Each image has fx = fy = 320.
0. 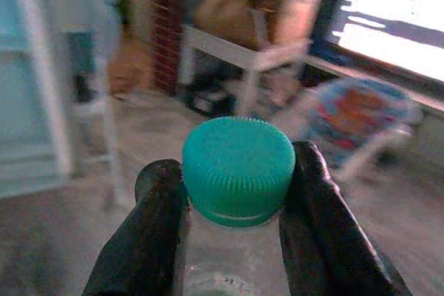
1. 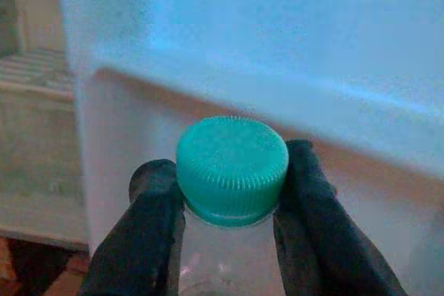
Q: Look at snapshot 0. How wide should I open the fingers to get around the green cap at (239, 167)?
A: around 27 mm
